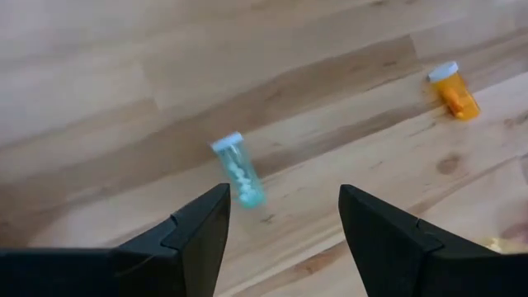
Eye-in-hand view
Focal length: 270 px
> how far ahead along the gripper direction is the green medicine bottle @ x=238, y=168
0.133 m
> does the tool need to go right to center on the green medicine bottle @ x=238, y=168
No
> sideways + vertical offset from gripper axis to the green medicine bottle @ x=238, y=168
0.037 m to the left, 0.046 m down
